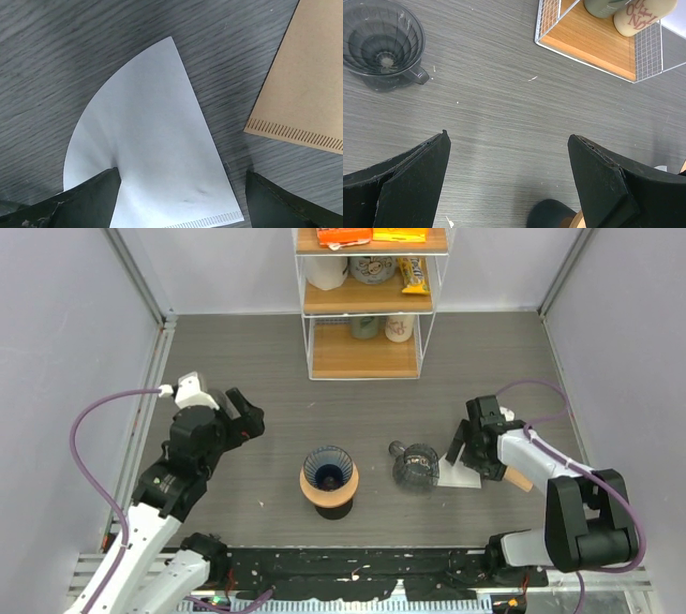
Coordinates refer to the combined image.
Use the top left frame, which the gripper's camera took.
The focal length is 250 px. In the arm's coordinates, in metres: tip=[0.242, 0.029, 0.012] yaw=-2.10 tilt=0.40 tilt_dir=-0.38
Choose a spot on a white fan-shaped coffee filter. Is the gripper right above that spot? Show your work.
White fan-shaped coffee filter: at (149, 149)
Spot straight below the gripper: (180, 176)
Error right in the picture ≈ -0.019 m
Error up in the picture ≈ 0.018 m
Picture right, in the arm's axes = (cos(yaw), sin(yaw)) = (cos(-2.10), sin(-2.10)) = (-0.505, -0.863)
Picture up, in the arm's axes = (-sin(yaw), cos(yaw)) = (0.863, -0.505)
Move = error right × picture right + error up × picture up = -0.019 × (-0.505, -0.863) + 0.018 × (0.863, -0.505) = (0.025, 0.007) m
Target = tip + move = (0.242, 0.029) + (0.025, 0.007) = (0.267, 0.036) m
Length of the move = √(0.025² + 0.007²) = 0.026 m
Lined up (within 0.02 m)? 0.026 ≥ 0.02, so no
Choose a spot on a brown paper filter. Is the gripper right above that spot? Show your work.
Brown paper filter: at (333, 78)
Spot straight below the gripper: (180, 176)
Error right in the picture ≈ 0.073 m
Error up in the picture ≈ 0.060 m
Picture right, in the arm's axes = (cos(yaw), sin(yaw)) = (cos(-2.10), sin(-2.10)) = (-0.505, -0.863)
Picture up, in the arm's axes = (-sin(yaw), cos(yaw)) = (0.863, -0.505)
Move = error right × picture right + error up × picture up = 0.073 × (-0.505, -0.863) + 0.060 × (0.863, -0.505) = (0.015, -0.093) m
Target = tip + move = (0.242, 0.029) + (0.015, -0.093) = (0.257, -0.064) m
Length of the move = √(0.015² + (-0.093)²) = 0.094 m
Lined up (within 0.02 m)? 0.094 ≥ 0.02, so no
